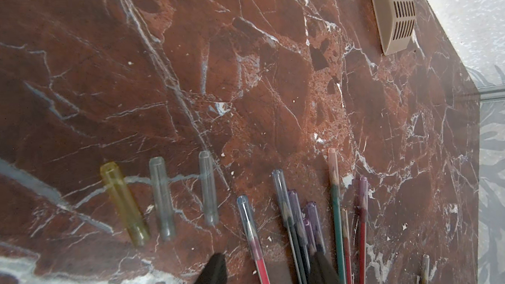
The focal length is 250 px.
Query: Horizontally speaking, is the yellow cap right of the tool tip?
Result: no
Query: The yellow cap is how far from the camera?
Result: 0.141 m
